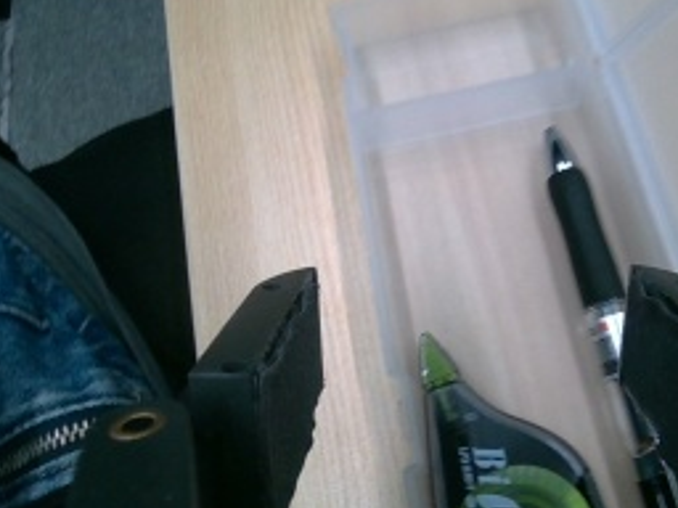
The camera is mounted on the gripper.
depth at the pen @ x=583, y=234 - 14.5 centimeters
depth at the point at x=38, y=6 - 114.8 centimeters
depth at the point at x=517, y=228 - 15.7 centimeters
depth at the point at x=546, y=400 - 13.9 centimeters
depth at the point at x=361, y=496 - 14.3 centimeters
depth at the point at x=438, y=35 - 18.6 centimeters
